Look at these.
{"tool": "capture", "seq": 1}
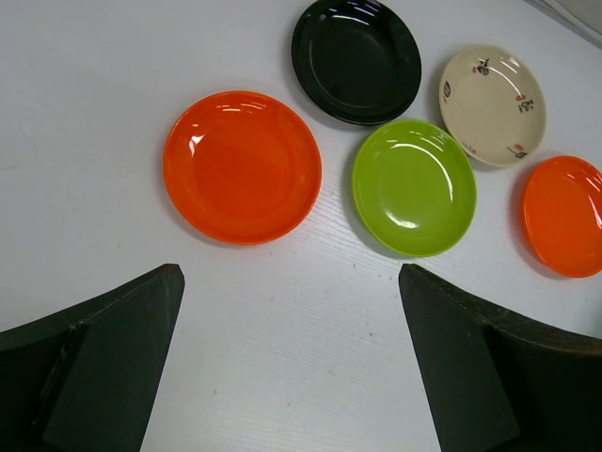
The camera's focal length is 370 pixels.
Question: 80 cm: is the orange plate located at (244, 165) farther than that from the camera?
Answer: no

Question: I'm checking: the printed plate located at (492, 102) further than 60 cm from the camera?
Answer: no

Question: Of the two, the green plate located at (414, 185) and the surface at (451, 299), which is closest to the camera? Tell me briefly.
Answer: the surface at (451, 299)

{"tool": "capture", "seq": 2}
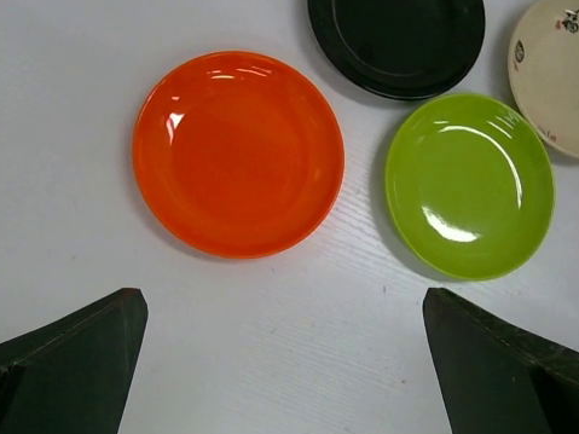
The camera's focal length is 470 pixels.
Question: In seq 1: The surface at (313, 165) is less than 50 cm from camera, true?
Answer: yes

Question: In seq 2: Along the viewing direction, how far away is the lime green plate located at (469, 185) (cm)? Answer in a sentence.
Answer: The camera is 38.6 cm from the lime green plate located at (469, 185).

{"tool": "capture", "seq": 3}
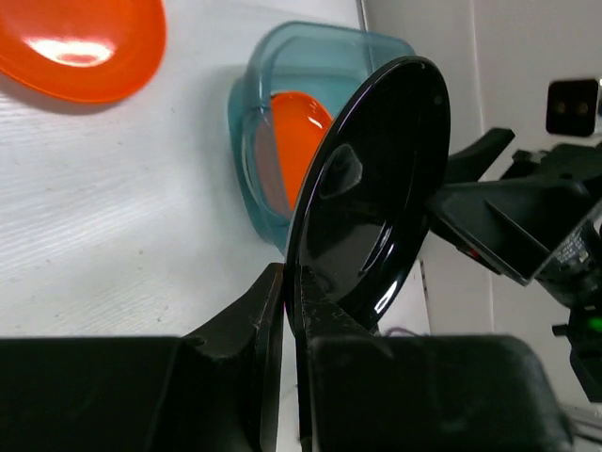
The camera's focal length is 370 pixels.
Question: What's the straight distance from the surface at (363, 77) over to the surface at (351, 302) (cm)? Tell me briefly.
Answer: roughly 44.4 cm

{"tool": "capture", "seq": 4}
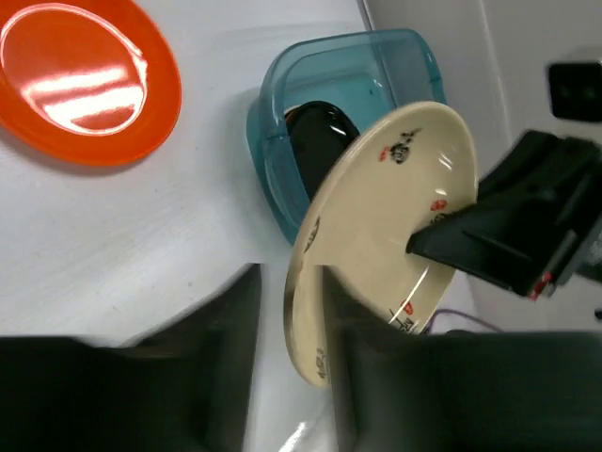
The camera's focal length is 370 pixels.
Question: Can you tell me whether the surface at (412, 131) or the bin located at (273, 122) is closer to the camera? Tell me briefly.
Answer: The surface at (412, 131) sits closer.

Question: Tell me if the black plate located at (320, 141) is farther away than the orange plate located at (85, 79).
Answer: yes

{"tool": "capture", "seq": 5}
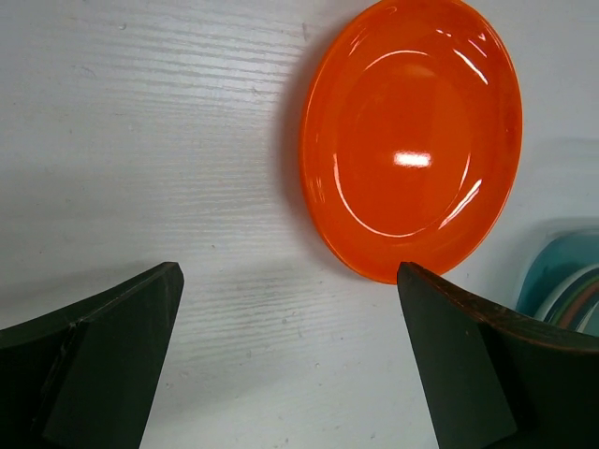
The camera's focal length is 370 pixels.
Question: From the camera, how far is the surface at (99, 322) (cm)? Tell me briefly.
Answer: I'd estimate 9.1 cm.

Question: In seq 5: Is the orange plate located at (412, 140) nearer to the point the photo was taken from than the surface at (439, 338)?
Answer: no

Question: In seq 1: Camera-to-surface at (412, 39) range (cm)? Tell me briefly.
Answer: Estimated at 41.4 cm.

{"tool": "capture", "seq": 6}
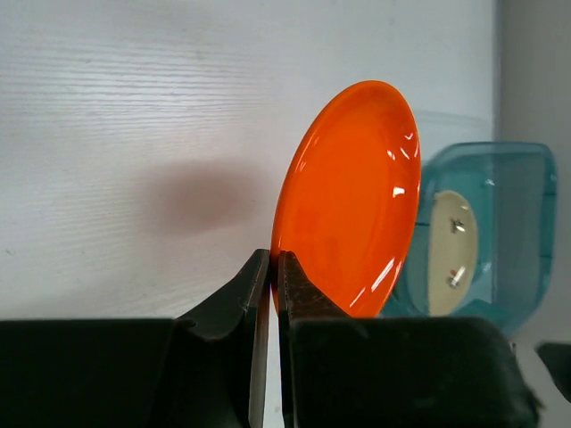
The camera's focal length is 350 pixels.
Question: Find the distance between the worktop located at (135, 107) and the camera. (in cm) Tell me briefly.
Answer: The depth is 24.2 cm.

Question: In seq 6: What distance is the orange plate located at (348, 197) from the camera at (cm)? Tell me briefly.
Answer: Somewhere near 18.5 cm.

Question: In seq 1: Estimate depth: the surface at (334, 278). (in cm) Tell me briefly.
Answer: I'd say 37.7 cm.

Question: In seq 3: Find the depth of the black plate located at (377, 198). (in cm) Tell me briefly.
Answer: Approximately 21.3 cm.

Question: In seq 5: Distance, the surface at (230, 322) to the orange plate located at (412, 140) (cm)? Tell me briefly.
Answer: Approximately 13.7 cm.

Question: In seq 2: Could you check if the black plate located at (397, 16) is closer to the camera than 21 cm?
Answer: no

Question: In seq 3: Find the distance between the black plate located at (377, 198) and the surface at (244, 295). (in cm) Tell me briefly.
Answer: 12.8 cm or so.

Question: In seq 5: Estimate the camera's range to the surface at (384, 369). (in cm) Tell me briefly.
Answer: Close to 23.9 cm.

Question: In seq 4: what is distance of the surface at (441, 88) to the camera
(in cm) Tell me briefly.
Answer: Somewhere near 53.9 cm.

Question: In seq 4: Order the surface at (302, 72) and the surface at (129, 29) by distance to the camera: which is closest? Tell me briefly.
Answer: Closer: the surface at (129, 29)

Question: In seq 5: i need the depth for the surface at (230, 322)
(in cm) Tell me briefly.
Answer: Maybe 18.5 cm.

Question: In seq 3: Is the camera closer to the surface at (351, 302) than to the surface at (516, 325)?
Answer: yes

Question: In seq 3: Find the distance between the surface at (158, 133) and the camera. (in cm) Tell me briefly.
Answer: 32.1 cm or so.

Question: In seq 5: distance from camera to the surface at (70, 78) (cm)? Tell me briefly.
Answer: Roughly 13.5 cm.

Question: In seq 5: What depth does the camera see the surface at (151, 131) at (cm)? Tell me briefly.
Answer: 15.0 cm.

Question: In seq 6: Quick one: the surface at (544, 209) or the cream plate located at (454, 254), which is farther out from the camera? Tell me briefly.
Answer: The surface at (544, 209) is the farther one.

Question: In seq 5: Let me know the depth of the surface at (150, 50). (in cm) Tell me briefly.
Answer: That's 14.3 cm.

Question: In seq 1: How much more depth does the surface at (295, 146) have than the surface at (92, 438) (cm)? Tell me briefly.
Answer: I'd say 28.4 cm.

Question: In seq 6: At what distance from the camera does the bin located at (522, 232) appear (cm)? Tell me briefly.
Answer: Looks like 55.1 cm.

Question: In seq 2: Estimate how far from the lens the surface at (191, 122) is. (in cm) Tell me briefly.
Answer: Its depth is about 34.7 cm.

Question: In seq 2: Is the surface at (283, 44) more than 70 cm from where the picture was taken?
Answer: no

